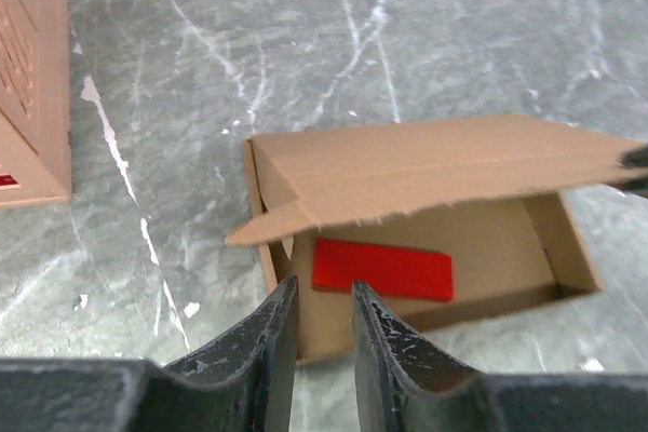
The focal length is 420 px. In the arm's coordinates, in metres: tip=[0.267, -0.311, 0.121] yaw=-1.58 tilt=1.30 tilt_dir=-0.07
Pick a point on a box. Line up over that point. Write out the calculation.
Box: at (466, 189)
Spot straight below the gripper: (293, 343)
Offset right in the image ≈ 0.041 m
Offset up in the image ≈ 0.031 m
Image right, in the arm's axes = (cos(yaw), sin(yaw)) = (cos(-1.58), sin(-1.58)) = (-0.009, -1.000)
Image up, in the arm's axes = (-sin(yaw), cos(yaw)) = (1.000, -0.009)
Move = offset right × image right + offset up × image up = 0.041 × (-0.009, -1.000) + 0.031 × (1.000, -0.009) = (0.031, -0.041) m
Target = tip + move = (0.267, -0.311) + (0.031, -0.041) = (0.298, -0.352) m
Length of the move = √(0.031² + (-0.041)²) = 0.051 m
Lined up before the move (within 0.02 m)? 0.051 ≥ 0.02, so no
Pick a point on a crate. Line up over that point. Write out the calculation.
Crate: at (26, 30)
Spot straight below the gripper: (293, 343)
Offset right in the image ≈ -0.155 m
Offset up in the image ≈ 0.144 m
Image right, in the arm's axes = (cos(yaw), sin(yaw)) = (cos(-1.58), sin(-1.58)) = (-0.009, -1.000)
Image up, in the arm's axes = (-sin(yaw), cos(yaw)) = (1.000, -0.009)
Move = offset right × image right + offset up × image up = -0.155 × (-0.009, -1.000) + 0.144 × (1.000, -0.009) = (0.145, 0.154) m
Target = tip + move = (0.267, -0.311) + (0.145, 0.154) = (0.412, -0.157) m
Length of the move = √(0.145² + 0.154²) = 0.212 m
Lined up before the move (within 0.02 m)? 0.212 ≥ 0.02, so no
